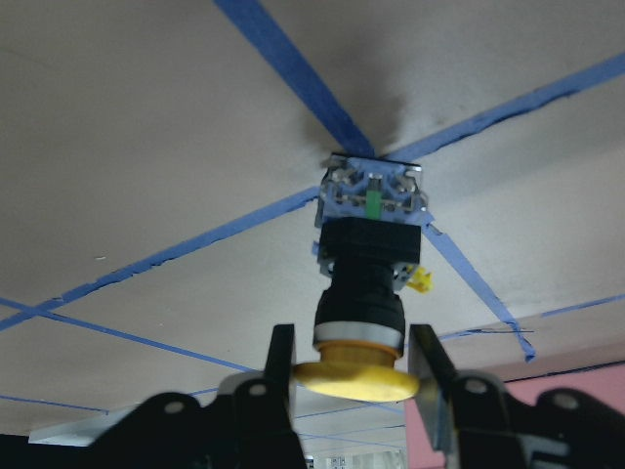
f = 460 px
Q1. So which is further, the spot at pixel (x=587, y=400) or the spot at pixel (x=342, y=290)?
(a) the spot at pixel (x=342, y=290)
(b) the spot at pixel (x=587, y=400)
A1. a

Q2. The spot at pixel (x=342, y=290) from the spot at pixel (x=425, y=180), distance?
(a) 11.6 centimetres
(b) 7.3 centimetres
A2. b

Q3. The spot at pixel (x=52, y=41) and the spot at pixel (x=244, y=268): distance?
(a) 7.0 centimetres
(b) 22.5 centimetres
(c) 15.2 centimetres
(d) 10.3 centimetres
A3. c

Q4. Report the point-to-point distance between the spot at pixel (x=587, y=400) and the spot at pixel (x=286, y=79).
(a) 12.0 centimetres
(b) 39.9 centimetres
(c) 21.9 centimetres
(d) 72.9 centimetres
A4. a

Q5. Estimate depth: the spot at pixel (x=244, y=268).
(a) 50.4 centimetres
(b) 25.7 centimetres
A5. b

